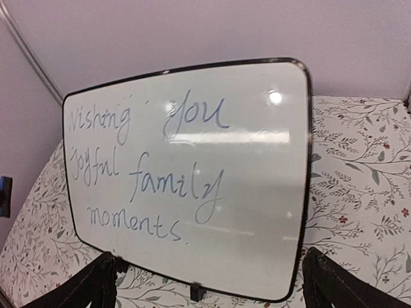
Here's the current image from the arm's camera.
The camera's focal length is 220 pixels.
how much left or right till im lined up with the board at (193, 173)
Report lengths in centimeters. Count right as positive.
-1.7

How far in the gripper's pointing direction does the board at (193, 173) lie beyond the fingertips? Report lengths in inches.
6.3

